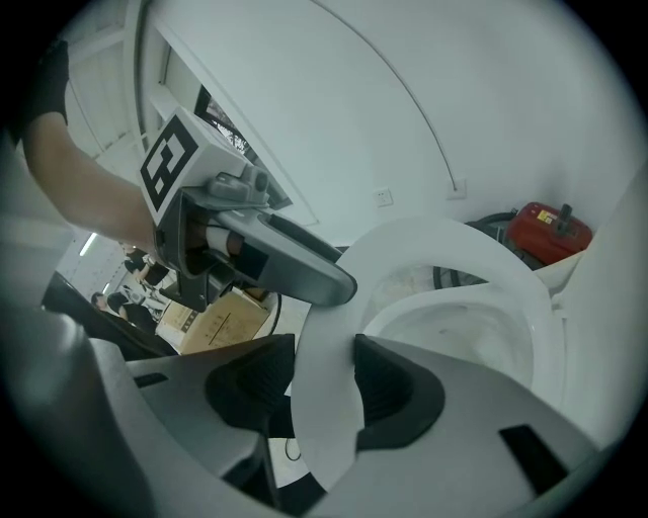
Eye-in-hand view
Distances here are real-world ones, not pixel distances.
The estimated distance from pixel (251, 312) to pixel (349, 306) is 119.7 centimetres.
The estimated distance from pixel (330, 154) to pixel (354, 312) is 78.6 centimetres.
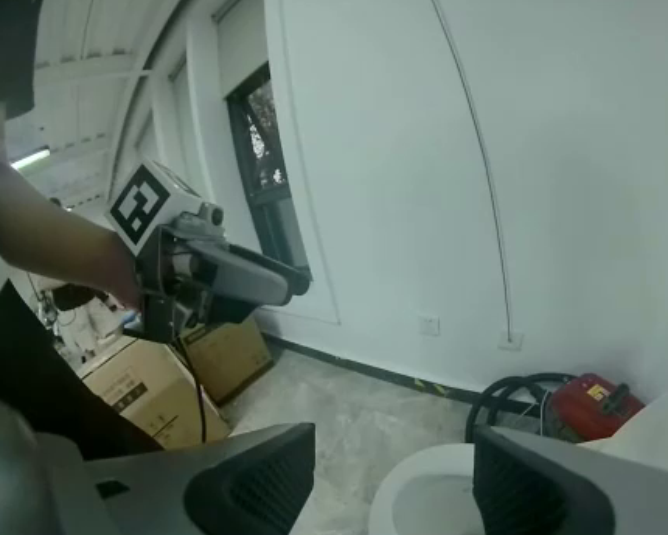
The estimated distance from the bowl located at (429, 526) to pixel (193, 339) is 135.0 centimetres.
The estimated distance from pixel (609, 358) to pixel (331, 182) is 130.8 centimetres.
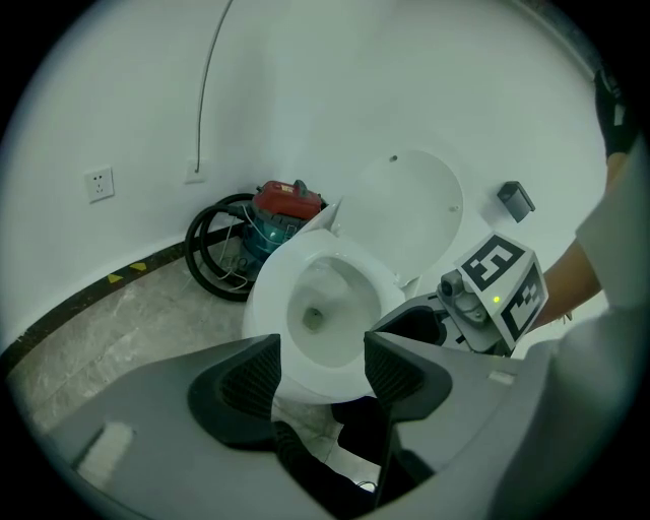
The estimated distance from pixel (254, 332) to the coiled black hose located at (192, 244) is 56.8 centimetres.
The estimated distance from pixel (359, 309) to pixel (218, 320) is 53.6 centimetres.
